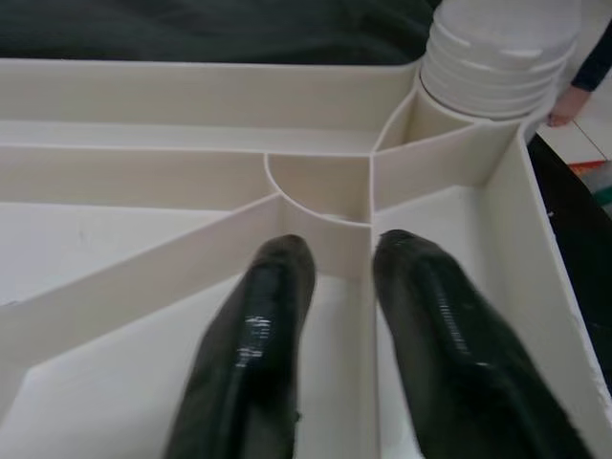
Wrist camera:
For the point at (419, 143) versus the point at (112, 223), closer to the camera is the point at (419, 143).
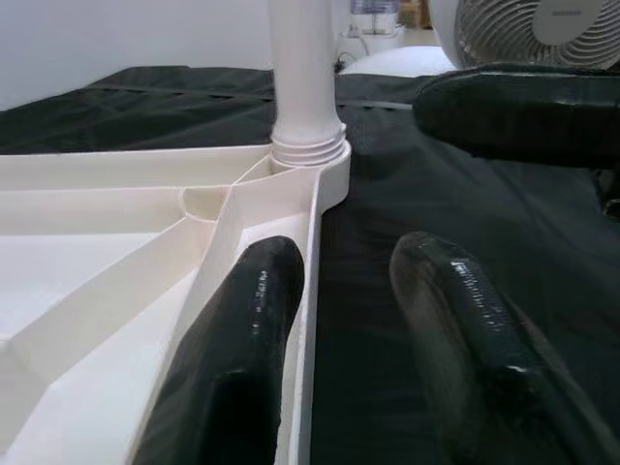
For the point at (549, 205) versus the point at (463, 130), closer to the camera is the point at (463, 130).
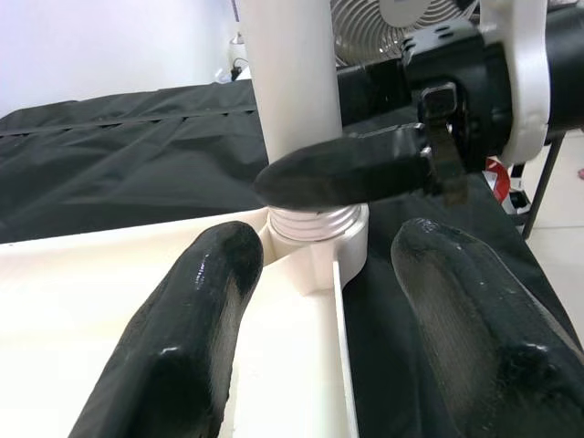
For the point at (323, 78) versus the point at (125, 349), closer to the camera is the point at (125, 349).
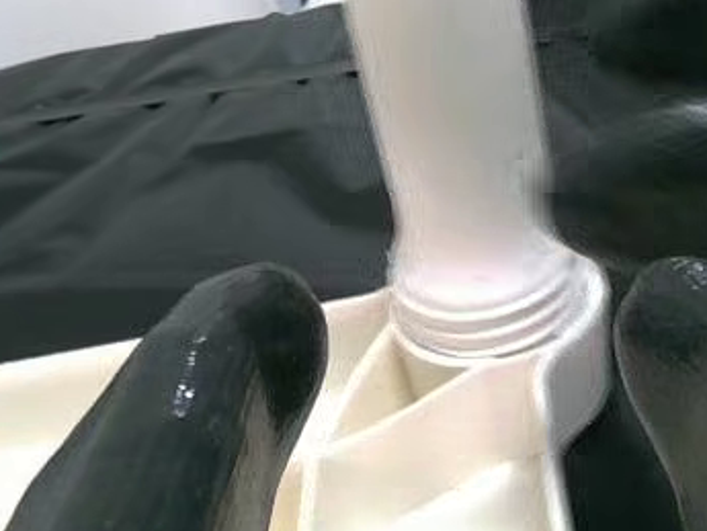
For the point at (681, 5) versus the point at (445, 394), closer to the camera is the point at (681, 5).
